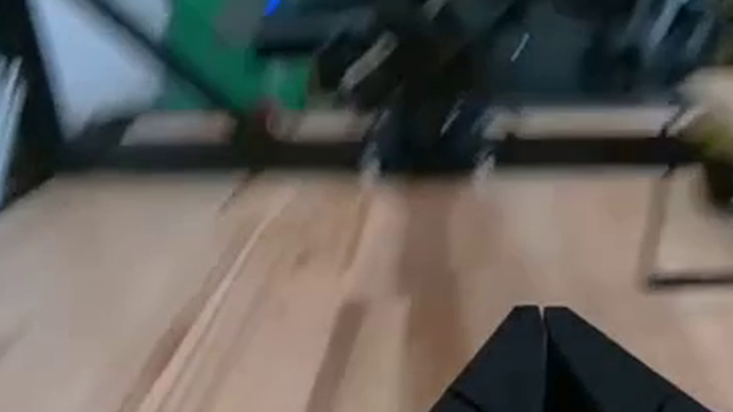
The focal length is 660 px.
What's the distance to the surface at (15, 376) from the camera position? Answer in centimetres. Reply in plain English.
In camera coordinates, the surface at (15, 376) has a depth of 40.0 cm.
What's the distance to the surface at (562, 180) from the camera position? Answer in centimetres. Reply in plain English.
In camera coordinates, the surface at (562, 180) has a depth of 58.8 cm.
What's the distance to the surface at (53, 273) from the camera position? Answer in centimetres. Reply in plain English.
In camera coordinates, the surface at (53, 273) has a depth of 51.0 cm.
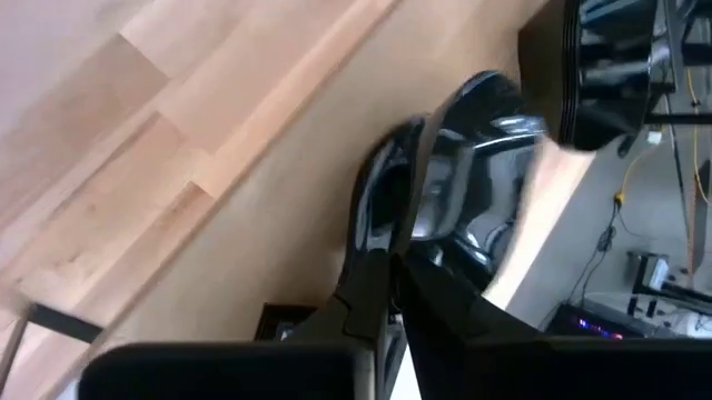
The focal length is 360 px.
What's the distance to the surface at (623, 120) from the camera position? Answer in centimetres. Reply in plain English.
In camera coordinates, the surface at (623, 120) has a depth of 18.3 cm.
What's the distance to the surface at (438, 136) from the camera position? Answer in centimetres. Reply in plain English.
In camera coordinates, the surface at (438, 136) has a depth of 11.7 cm.
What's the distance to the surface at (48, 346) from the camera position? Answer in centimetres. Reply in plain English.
In camera coordinates, the surface at (48, 346) has a depth of 22.4 cm.
